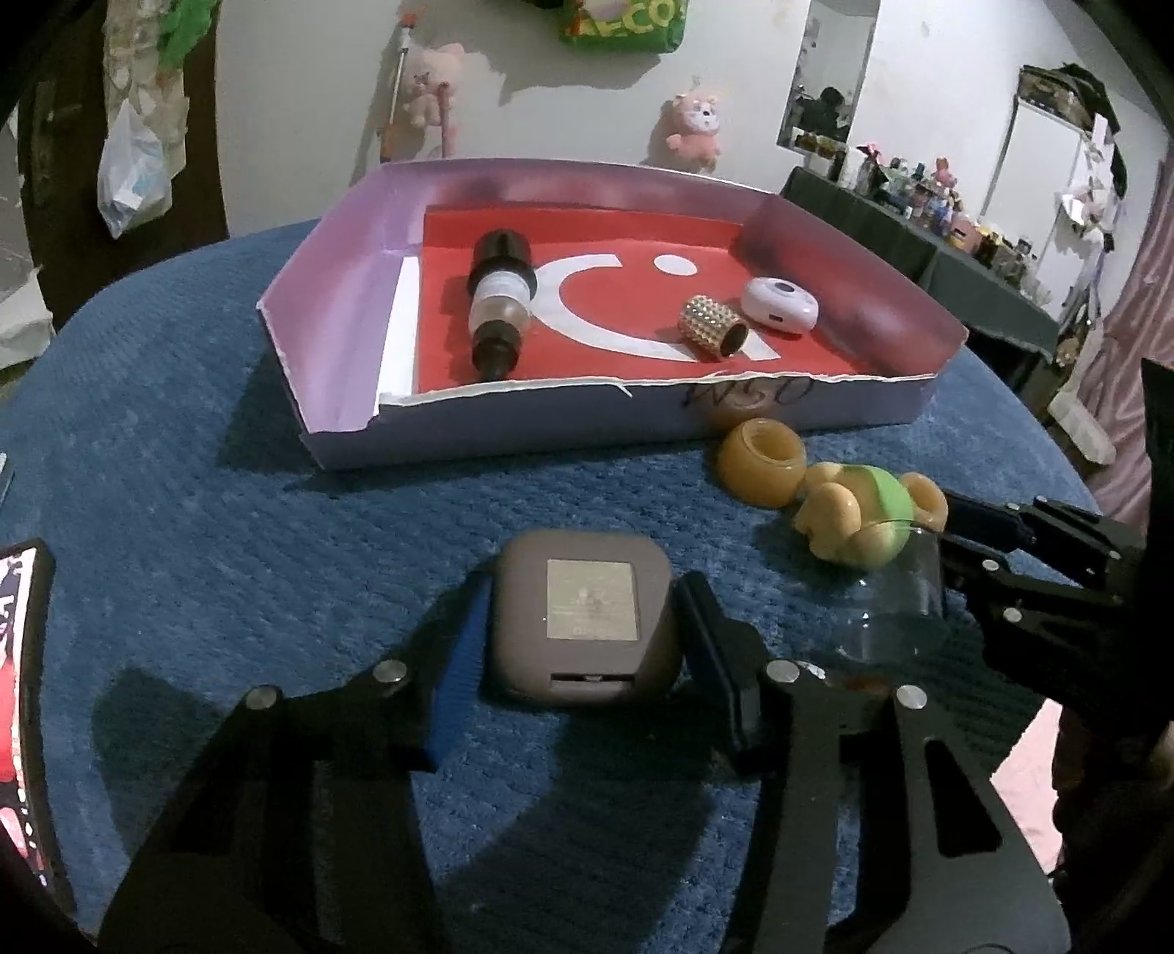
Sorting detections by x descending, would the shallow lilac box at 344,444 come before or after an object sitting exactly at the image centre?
after
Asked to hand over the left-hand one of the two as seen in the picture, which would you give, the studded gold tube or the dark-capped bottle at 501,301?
the dark-capped bottle
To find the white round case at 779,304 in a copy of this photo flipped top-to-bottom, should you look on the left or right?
right
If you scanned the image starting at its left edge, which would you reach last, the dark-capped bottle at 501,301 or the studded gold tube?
the studded gold tube
